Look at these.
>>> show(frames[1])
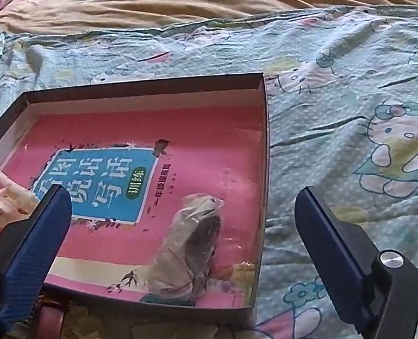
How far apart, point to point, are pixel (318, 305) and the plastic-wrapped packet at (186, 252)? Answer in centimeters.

9.2 centimetres

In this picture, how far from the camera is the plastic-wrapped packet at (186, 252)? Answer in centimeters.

20.8 centimetres

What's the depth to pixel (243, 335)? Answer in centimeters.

19.4 centimetres

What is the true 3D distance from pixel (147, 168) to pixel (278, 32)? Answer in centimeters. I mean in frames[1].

27.7 centimetres

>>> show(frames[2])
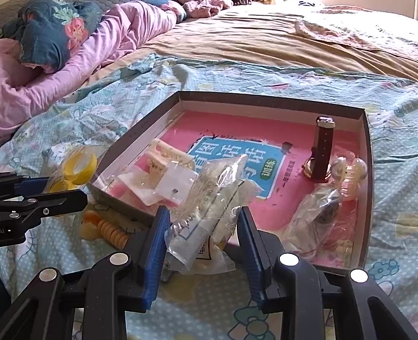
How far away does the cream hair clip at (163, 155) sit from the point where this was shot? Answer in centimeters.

28.4 centimetres

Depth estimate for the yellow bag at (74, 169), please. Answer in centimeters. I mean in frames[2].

19.9 centimetres

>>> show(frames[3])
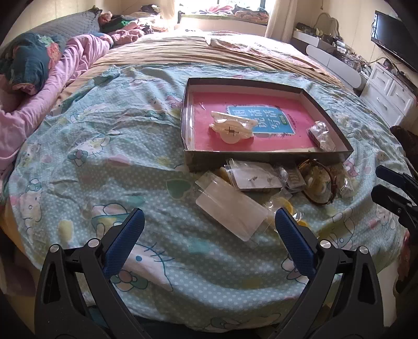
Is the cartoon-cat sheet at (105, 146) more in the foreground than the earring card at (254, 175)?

no

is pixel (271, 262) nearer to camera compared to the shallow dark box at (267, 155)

yes

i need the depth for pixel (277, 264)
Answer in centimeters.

13.7 centimetres

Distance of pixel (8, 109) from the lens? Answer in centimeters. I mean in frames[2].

46.1 centimetres

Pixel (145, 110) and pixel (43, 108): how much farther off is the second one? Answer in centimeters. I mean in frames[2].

14.1 centimetres

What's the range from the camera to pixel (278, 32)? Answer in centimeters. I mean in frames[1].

43.2 centimetres

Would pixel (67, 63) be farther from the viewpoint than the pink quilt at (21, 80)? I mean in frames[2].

yes

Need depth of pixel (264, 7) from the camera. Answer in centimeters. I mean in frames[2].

133.3 centimetres

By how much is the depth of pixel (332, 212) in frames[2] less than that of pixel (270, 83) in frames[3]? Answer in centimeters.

15.2 centimetres

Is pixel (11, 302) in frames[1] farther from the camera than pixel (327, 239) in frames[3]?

no

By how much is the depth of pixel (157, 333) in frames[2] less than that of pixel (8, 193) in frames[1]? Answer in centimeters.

10.9 centimetres

